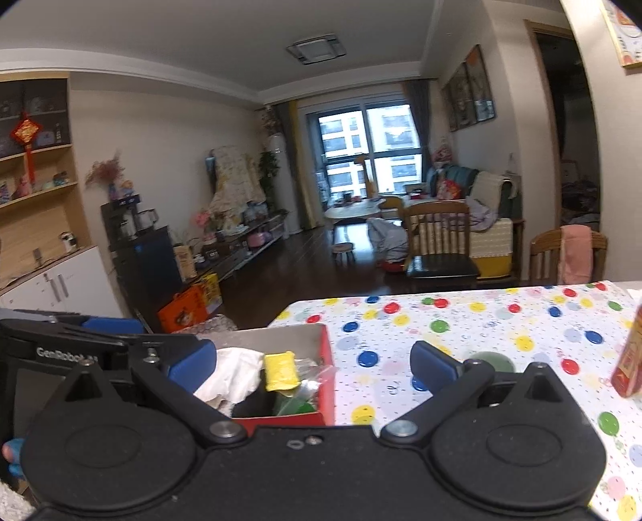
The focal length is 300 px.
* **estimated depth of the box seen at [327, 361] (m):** 0.44
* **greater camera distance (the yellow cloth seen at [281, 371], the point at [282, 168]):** point at [282, 168]
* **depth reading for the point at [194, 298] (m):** 2.41
